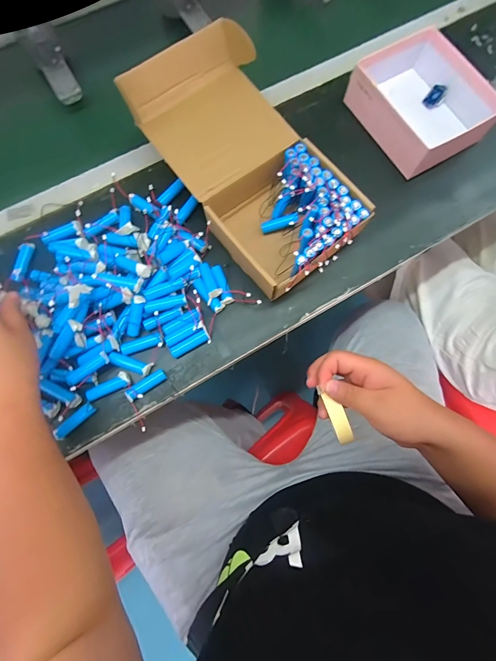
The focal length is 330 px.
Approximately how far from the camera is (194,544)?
0.47 m

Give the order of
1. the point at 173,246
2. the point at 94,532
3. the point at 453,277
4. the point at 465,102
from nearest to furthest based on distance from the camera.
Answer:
the point at 94,532 → the point at 173,246 → the point at 465,102 → the point at 453,277

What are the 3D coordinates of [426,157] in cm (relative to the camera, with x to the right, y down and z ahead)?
(23.3, -22.6, 42.6)

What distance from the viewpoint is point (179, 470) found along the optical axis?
509 mm

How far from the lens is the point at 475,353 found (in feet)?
1.92

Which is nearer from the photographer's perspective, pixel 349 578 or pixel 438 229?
pixel 349 578

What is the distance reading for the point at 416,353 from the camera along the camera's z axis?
0.55m

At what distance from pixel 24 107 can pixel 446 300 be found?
0.83 meters

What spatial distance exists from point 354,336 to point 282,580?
40.5 cm

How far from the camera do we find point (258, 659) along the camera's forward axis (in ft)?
0.85

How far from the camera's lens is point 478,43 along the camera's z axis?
20.80 inches

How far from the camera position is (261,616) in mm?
278

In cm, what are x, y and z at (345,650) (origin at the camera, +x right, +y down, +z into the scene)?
(8.2, 27.0, 27.5)

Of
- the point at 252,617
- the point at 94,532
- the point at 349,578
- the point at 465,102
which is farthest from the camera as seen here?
the point at 465,102

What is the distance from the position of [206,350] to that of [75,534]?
23.1 cm

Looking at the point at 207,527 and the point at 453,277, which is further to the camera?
the point at 453,277

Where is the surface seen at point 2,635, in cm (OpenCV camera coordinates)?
(-19.7, 24.5, 26.3)

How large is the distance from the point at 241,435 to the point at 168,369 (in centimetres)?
41.7

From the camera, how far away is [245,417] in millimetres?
857

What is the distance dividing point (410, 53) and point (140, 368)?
0.61 m

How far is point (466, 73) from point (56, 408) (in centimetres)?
69.2

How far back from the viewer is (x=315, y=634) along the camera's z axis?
27.9 centimetres

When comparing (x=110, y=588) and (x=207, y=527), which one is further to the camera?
(x=207, y=527)
